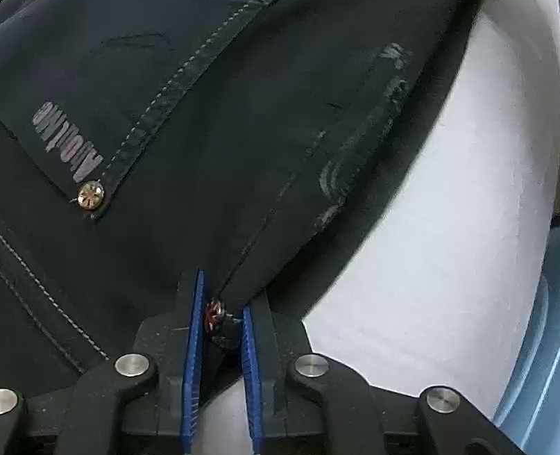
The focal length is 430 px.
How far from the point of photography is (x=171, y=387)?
0.260 ft

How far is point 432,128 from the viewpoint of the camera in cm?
16.2

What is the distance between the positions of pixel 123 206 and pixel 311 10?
0.350ft

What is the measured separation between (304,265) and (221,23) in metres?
0.097

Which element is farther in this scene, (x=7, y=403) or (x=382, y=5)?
(x=382, y=5)

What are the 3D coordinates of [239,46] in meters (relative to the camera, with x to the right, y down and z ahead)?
(-0.014, -0.068, 0.151)

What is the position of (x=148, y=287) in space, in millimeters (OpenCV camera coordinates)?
(-43, 21, 136)

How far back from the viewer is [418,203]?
154mm

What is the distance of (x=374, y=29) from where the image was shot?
0.156 metres

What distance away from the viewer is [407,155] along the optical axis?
15.8 cm

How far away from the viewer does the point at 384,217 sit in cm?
15.2

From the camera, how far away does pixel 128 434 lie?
67 millimetres

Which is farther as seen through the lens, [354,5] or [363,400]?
[354,5]

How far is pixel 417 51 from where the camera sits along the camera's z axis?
6.15 inches

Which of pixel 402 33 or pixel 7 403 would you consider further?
pixel 402 33

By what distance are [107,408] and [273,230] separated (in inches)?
3.14

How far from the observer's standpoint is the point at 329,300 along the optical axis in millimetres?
142

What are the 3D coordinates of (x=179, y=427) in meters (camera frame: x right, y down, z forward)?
(-0.017, 0.037, 0.070)

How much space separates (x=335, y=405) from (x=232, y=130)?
10.4cm

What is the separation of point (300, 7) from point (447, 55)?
0.227ft
